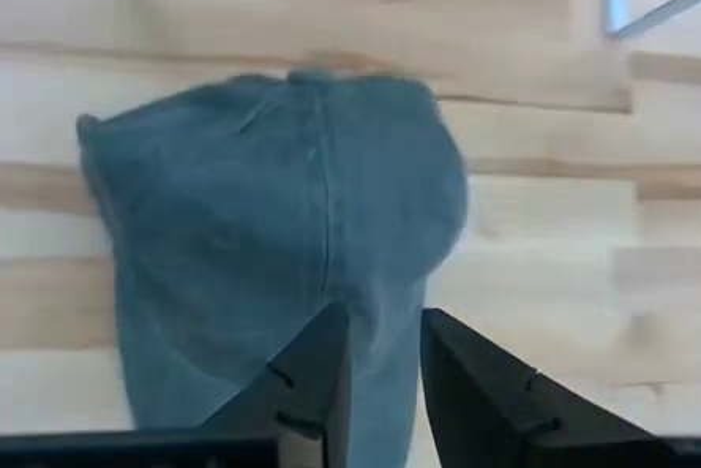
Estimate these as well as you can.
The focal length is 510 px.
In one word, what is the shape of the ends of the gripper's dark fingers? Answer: Pointed
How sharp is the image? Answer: The image is somewhat soft and blurry.
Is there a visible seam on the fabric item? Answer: Yes, there is a seam.
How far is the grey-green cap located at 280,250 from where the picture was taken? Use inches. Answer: The grey-green cap located at 280,250 sits about 6.6 inches away.
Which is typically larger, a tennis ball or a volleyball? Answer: A volleyball is larger.
